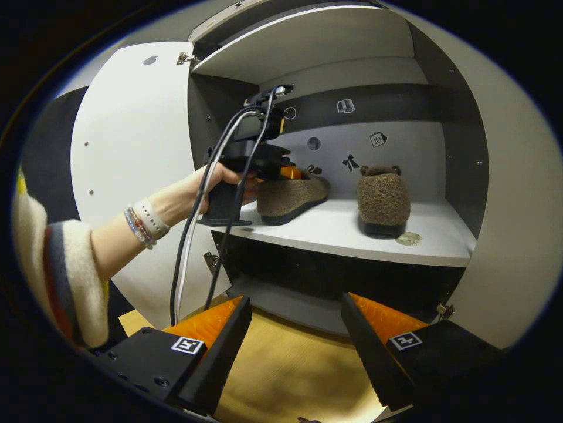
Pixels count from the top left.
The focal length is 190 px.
Input: Between the surface at (x=257, y=304) and the small round disc located at (x=409, y=238), how far is it? (Unit: mm)
Output: 344
Input: Estimate how far the surface at (x=200, y=325) lies from the surface at (x=345, y=153) in the physical scene. (Unit: mm)
Output: 470
Input: how far away is the surface at (x=278, y=329) from the surface at (x=436, y=182)
(Unit: mm)
Output: 582
Input: Distance of the surface at (x=436, y=182) from the lens? (Unit: mm)
Output: 318
Input: Could you estimate how far the surface at (x=345, y=153) is from the camera? (Unit: mm)
Output: 428
Input: For the surface at (x=257, y=304) and the small round disc located at (x=409, y=238), how much farther from the camera is the first? (Unit: mm)
Output: 176
Input: i need the depth for the surface at (x=278, y=329)
(Unit: mm)
Output: 407
Input: If I drew a straight line from the surface at (x=253, y=206) to the surface at (x=319, y=147), how long would it be? (Unit: mm)
Output: 249
